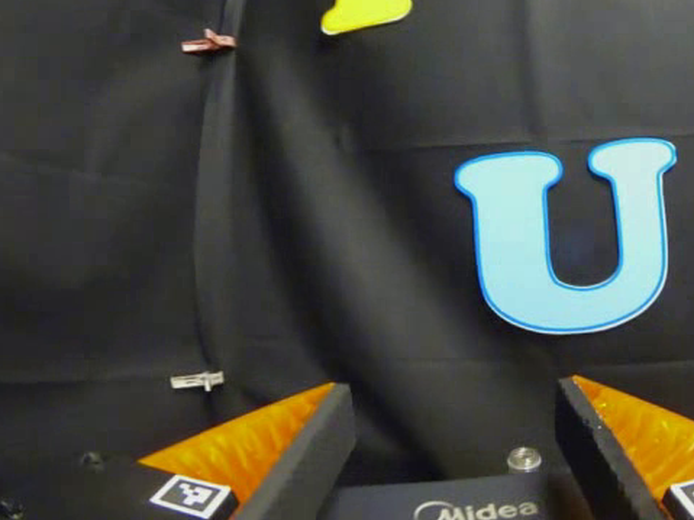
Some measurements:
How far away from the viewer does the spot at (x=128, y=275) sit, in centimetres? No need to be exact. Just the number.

76

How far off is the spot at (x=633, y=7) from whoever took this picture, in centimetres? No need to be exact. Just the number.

51

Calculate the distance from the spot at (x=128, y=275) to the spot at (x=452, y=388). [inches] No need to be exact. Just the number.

23

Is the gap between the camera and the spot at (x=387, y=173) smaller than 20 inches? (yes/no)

no

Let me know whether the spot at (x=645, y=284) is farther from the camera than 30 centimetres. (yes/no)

yes

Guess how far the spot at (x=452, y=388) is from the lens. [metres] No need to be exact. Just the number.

0.70

